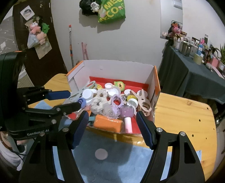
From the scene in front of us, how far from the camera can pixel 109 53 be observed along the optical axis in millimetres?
1184

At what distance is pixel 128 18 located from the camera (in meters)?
0.767

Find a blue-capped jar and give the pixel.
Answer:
(82, 102)

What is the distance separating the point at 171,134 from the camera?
64 mm

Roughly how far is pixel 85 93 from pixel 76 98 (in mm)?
40

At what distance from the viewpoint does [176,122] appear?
0.217m

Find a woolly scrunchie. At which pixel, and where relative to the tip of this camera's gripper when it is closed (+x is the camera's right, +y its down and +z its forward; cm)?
(98, 101), offset (-3.8, -0.4, 10.9)

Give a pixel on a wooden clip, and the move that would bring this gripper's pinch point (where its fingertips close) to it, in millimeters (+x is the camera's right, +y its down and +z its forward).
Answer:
[143, 100], offset (95, -5, 121)

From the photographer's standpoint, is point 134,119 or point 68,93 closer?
point 68,93

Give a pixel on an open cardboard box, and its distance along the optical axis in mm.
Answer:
(119, 68), 315 mm

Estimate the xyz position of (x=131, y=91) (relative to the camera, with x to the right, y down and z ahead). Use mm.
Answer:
(69, 5, 292)

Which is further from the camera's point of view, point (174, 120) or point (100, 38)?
point (100, 38)

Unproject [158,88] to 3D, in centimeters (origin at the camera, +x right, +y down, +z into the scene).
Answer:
(10.9, -0.2, 18.5)

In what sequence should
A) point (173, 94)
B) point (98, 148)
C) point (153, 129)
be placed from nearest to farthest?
point (153, 129), point (98, 148), point (173, 94)

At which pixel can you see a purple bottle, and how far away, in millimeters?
[127, 112], 214 millimeters

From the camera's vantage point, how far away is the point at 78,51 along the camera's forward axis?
51.29 inches

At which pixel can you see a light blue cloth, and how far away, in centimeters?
(112,161), 16.0 centimeters

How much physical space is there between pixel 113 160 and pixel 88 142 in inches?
3.30

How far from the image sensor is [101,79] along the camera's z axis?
1.201 ft

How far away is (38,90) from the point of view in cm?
13.6

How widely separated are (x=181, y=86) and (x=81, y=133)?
0.616 metres

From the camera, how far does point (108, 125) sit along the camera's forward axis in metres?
0.194

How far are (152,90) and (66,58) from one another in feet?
5.680
